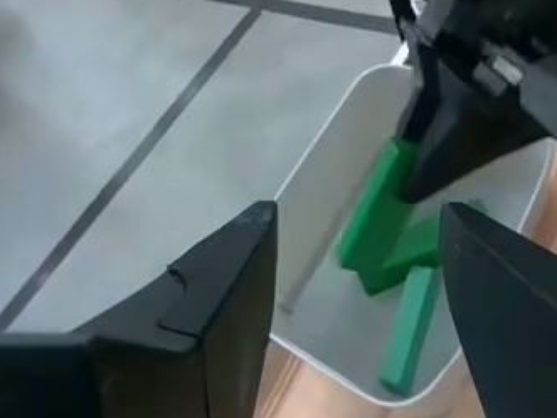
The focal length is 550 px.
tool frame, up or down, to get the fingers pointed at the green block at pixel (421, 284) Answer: Down
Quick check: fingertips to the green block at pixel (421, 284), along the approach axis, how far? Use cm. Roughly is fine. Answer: 19 centimeters
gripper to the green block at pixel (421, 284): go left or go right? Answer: Right
